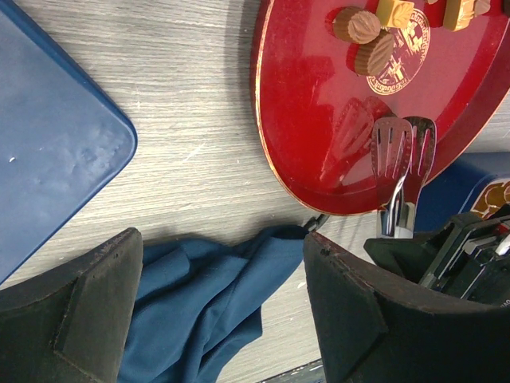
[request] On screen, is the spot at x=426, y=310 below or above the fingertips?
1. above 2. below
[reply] 2
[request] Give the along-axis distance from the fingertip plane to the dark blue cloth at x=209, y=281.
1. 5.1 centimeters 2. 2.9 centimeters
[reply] 1
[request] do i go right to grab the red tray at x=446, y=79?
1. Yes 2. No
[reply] 1
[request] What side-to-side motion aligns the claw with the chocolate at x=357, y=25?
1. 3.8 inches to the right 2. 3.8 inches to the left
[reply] 1
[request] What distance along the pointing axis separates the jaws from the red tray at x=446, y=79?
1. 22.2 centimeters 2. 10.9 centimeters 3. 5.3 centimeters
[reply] 1
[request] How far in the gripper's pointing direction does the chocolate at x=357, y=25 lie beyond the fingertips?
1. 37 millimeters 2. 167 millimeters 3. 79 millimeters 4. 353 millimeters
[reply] 2
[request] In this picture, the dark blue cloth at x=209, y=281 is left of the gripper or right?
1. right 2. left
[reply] 2
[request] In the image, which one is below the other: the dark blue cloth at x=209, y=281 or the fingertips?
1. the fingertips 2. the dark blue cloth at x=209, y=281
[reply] 2
